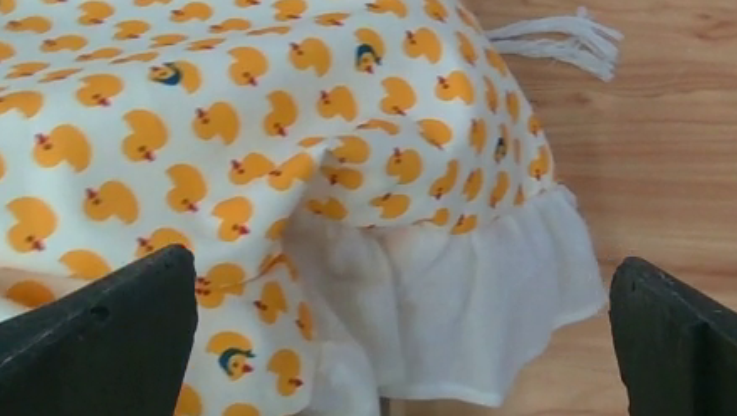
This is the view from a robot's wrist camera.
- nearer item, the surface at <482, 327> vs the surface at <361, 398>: the surface at <361, 398>
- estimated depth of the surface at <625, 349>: 13 cm
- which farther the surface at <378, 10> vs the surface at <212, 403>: the surface at <378, 10>
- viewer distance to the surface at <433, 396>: 33 cm
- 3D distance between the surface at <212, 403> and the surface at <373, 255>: 9 cm
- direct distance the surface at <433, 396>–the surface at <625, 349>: 20 cm
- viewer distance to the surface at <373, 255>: 31 cm
